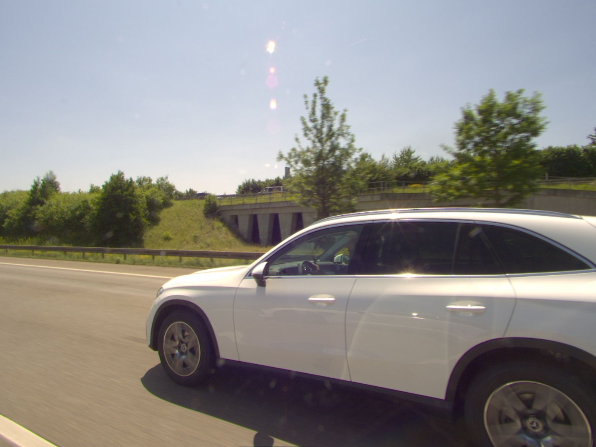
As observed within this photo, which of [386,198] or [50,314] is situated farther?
[386,198]

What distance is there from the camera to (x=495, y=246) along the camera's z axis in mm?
2553

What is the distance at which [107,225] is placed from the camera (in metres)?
34.8

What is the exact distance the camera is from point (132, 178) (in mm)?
35886

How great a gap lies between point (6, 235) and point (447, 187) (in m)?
54.9

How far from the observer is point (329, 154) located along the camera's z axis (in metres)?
22.1

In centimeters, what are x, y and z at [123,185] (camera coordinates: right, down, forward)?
(-1705, -356, 3486)

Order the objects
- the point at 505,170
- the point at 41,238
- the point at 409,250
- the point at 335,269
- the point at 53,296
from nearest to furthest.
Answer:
1. the point at 335,269
2. the point at 409,250
3. the point at 53,296
4. the point at 505,170
5. the point at 41,238

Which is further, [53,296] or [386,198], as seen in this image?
[386,198]

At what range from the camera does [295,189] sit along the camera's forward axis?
72.3 ft

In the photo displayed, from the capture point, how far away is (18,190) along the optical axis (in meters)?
59.8

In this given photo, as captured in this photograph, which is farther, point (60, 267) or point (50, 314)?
point (60, 267)

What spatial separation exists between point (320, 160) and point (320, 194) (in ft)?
5.93

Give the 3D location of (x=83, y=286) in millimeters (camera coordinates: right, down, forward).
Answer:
(-6359, 1789, 10418)

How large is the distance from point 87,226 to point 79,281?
26.4 m

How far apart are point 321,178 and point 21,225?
40403 mm

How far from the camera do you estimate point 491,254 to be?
8.02ft

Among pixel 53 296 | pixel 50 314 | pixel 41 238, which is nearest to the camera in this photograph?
pixel 50 314

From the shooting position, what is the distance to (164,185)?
152 feet

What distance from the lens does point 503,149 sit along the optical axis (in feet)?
58.4

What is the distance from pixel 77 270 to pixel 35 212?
112ft

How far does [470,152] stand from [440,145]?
1603mm

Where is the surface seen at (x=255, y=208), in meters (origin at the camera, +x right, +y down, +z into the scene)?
(-5.02, -1.70, 43.00)
